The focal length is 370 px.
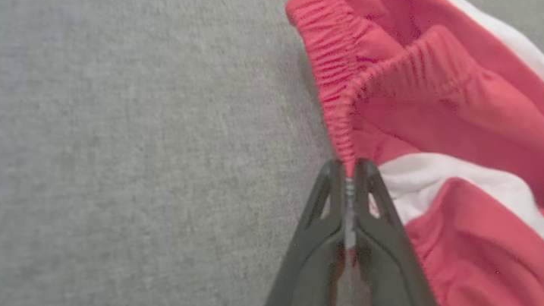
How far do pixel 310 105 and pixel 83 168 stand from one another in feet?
0.256

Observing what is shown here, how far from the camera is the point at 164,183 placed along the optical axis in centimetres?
12.3

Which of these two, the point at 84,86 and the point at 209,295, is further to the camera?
the point at 84,86

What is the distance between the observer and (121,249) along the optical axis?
11.3 cm

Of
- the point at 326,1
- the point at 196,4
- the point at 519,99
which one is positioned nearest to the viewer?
the point at 519,99

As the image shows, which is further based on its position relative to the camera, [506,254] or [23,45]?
[23,45]

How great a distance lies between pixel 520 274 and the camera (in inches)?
3.26

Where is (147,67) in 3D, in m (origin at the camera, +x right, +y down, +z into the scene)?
(-0.043, -0.031, 0.141)

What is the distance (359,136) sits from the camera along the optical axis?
11.9 centimetres

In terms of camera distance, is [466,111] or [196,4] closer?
[466,111]

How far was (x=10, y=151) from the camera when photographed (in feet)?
0.391

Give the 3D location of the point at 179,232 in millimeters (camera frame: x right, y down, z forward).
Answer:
(-27, 24, 118)

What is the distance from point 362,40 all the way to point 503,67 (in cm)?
5.0

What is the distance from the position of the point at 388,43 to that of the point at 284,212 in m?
0.068

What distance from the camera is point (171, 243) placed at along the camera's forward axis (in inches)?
4.58

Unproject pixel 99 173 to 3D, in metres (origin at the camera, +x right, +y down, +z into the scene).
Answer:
(-0.050, 0.006, 0.121)

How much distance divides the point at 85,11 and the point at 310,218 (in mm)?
118

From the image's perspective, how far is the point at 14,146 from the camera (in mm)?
120

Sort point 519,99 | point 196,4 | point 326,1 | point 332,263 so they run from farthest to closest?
point 196,4 → point 326,1 → point 519,99 → point 332,263

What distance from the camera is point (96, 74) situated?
13.5 centimetres

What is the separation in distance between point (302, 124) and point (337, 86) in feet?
0.080

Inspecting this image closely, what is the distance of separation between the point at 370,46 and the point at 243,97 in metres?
0.051

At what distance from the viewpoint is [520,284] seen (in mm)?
83
